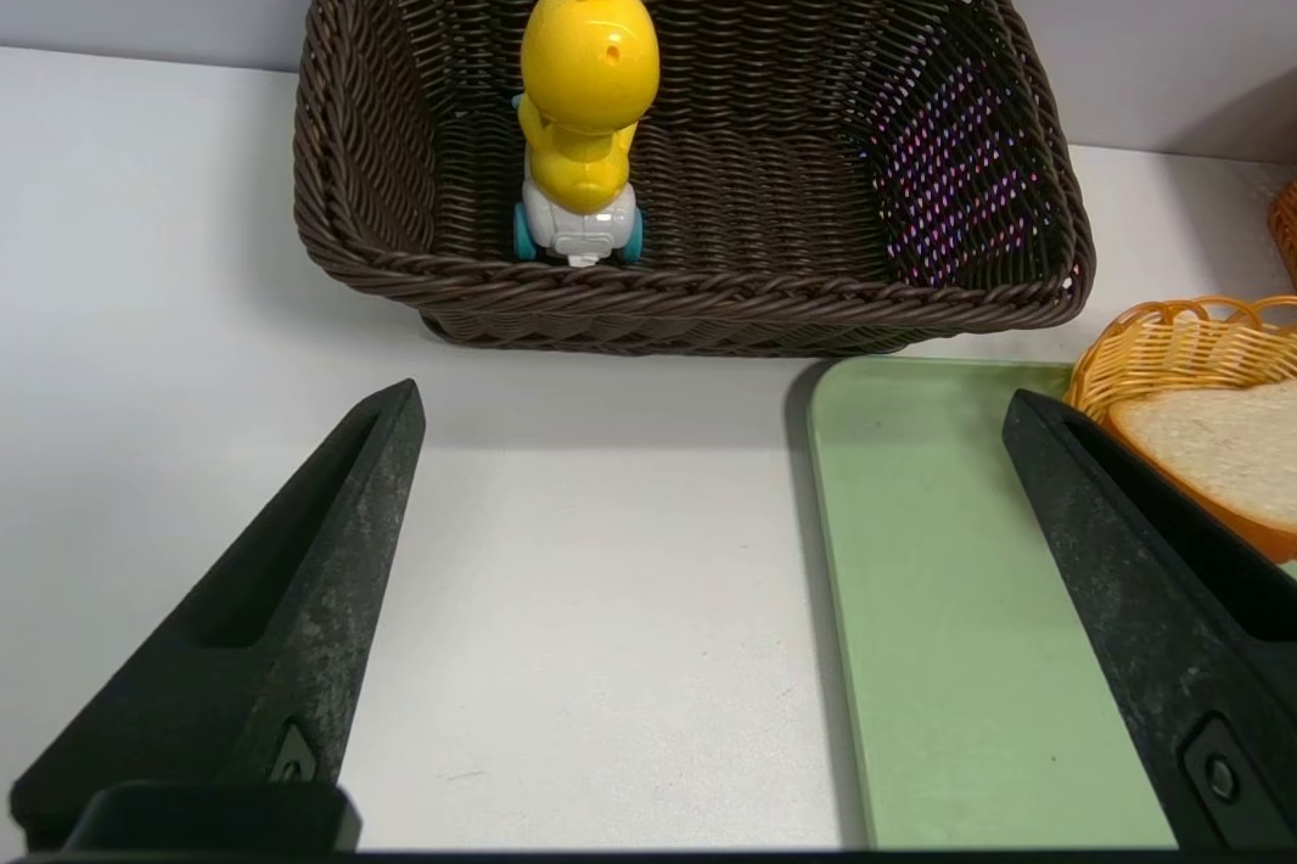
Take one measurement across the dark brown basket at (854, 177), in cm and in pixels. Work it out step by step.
Real size ≈ 29.7 cm
Edge pixels: (296, 172), (1072, 172)
Size in pixels = 1072 - 296 = 776 px
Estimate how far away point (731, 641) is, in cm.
32.0
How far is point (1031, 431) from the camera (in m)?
0.115
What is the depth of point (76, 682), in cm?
27.7
